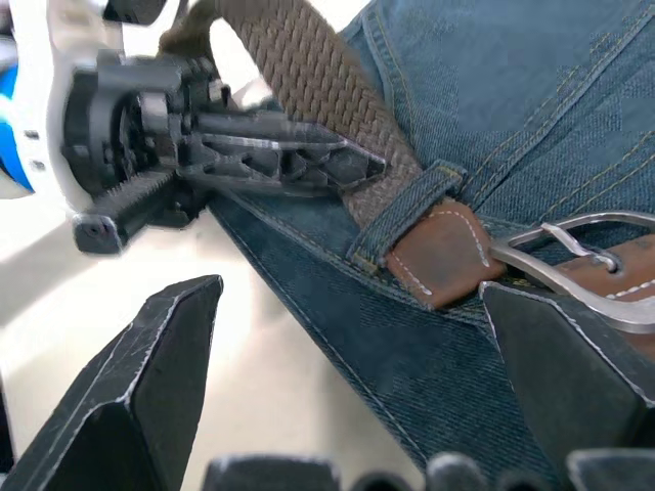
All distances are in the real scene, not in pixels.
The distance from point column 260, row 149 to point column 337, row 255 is four centimetres.
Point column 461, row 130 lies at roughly sixteen centimetres from the camera.
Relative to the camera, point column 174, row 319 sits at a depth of seven centimetres.
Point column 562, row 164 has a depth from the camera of fourteen centimetres.
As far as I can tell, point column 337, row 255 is fourteen centimetres from the camera.
